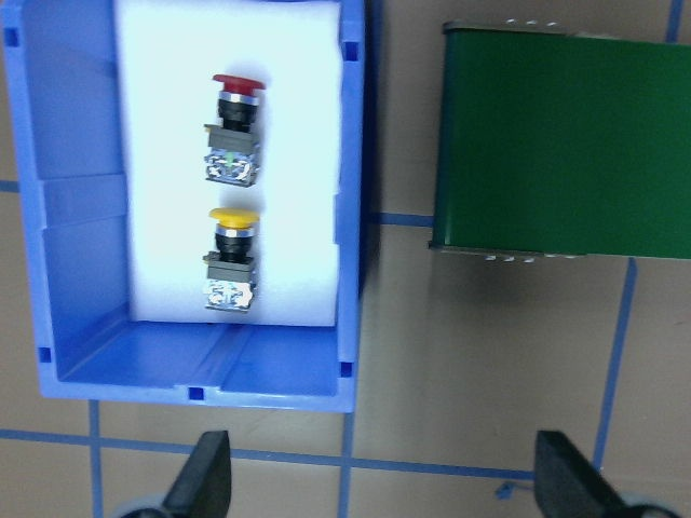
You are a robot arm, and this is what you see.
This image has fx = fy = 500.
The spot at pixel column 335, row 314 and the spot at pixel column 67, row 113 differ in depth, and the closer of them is the spot at pixel column 67, row 113.
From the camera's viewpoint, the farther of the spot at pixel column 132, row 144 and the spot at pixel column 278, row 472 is the spot at pixel column 278, row 472.
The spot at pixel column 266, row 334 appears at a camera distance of 42.4 centimetres.
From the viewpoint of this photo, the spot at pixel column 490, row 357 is 44.5 centimetres away.
